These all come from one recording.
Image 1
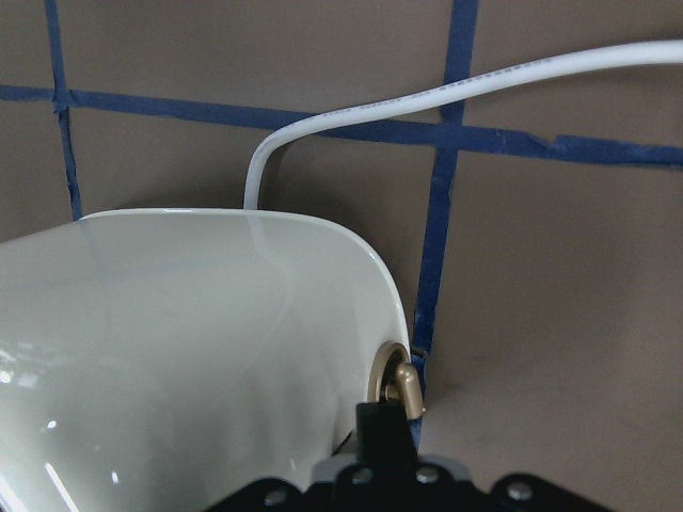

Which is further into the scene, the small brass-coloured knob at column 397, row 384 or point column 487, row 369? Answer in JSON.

{"result": "point column 487, row 369"}

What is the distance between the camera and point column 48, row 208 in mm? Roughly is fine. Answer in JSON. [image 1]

{"result_mm": 342}

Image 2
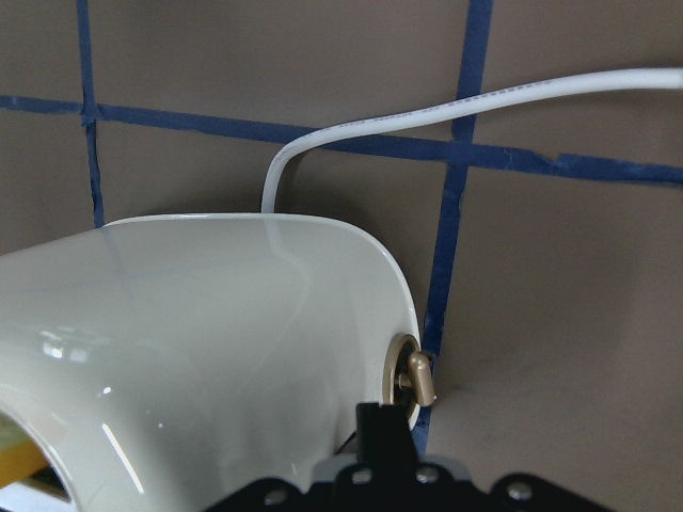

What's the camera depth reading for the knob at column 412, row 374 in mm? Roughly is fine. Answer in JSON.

{"result_mm": 209}

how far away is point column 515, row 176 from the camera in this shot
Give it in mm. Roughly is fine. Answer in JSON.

{"result_mm": 217}

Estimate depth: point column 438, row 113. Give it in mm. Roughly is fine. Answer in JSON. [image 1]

{"result_mm": 206}

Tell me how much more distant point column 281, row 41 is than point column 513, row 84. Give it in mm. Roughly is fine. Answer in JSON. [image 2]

{"result_mm": 42}

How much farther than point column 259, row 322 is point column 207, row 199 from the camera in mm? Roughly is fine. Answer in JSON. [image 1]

{"result_mm": 116}

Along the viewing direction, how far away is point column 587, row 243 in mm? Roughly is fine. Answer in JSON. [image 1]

{"result_mm": 196}

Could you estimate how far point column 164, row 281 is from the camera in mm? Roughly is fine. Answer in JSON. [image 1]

{"result_mm": 162}

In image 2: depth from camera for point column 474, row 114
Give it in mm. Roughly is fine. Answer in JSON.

{"result_mm": 218}

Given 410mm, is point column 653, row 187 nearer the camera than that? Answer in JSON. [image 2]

{"result": true}

